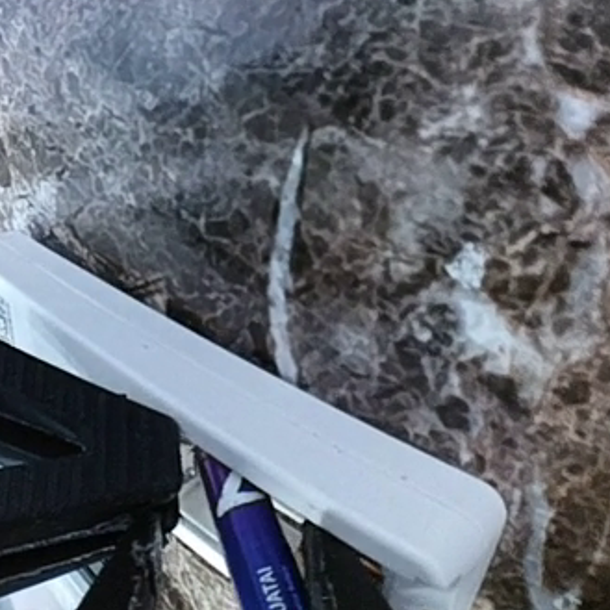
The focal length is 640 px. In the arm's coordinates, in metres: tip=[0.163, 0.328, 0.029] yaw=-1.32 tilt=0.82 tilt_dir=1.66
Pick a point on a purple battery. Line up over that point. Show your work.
Purple battery: at (262, 566)
Where the gripper would land: (233, 537)
Gap right in the image ~ 0.010 m
Gap up in the image ~ 0.004 m
Image right, in the arm's axes = (cos(yaw), sin(yaw)) = (cos(-1.32), sin(-1.32)) = (0.248, -0.969)
Image up, in the arm's axes = (-sin(yaw), cos(yaw)) = (0.969, 0.248)
Move = gap right * image right + gap up * image up = 0.010 * (0.248, -0.969) + 0.004 * (0.969, 0.248) = (0.006, -0.009) m
Target = tip + move = (0.163, 0.328) + (0.006, -0.009) = (0.169, 0.319) m
Length of the move = sqrt(0.006**2 + (-0.009)**2) = 0.011 m
Lined up to begin with (within 0.02 m)? 0.011 < 0.02, so yes
